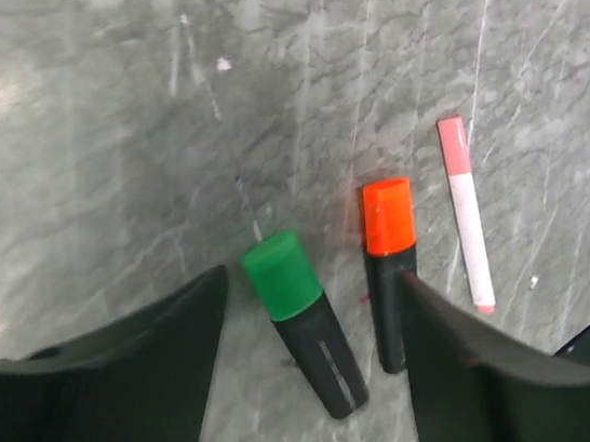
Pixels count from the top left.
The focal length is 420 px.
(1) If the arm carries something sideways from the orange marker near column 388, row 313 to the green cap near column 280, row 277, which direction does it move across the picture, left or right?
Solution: left
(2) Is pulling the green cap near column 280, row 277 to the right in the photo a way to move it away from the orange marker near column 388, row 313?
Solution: no
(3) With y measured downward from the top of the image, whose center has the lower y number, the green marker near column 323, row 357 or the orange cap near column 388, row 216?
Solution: the orange cap
